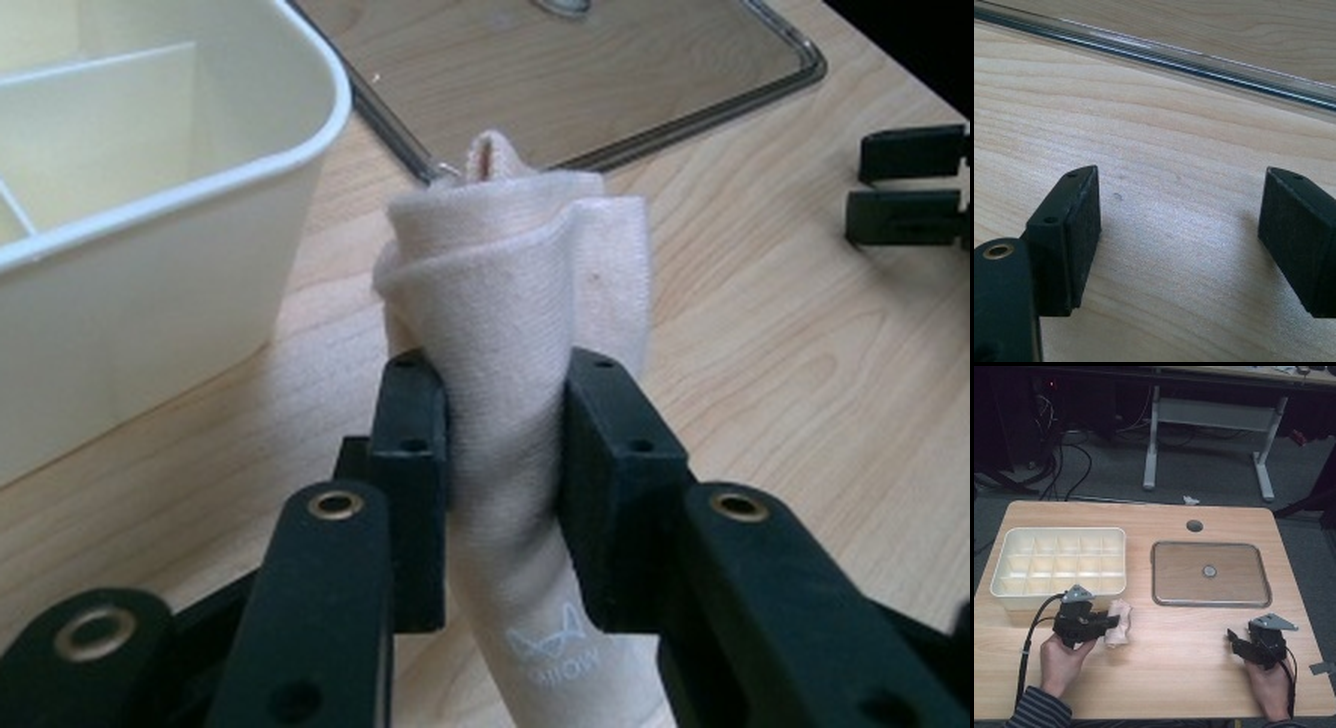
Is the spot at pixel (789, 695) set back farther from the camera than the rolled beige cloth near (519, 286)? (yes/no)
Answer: no
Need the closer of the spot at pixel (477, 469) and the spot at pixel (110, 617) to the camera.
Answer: the spot at pixel (110, 617)
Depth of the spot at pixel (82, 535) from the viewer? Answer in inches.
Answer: 5.4 inches
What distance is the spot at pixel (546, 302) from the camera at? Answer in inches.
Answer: 3.5 inches
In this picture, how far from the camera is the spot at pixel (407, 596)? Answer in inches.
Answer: 3.1 inches
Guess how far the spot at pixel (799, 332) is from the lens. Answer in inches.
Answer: 10.3 inches
